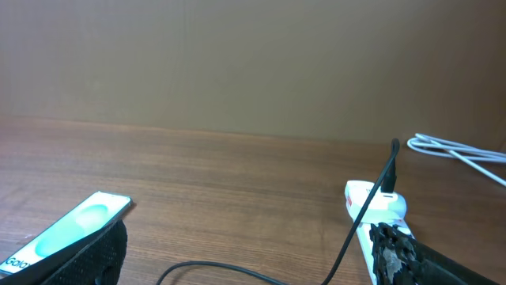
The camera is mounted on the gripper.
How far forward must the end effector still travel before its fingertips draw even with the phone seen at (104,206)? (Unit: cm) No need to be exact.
About 22 cm
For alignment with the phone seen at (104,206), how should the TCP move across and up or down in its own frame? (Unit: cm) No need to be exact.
Left: 21 cm / down: 17 cm
